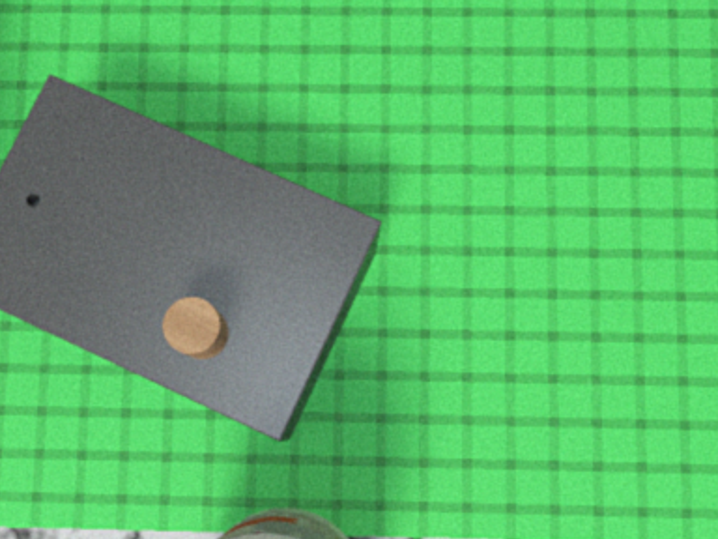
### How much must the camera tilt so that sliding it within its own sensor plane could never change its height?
10°

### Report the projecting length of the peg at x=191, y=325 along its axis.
2cm

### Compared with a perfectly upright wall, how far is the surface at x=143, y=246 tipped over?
90°

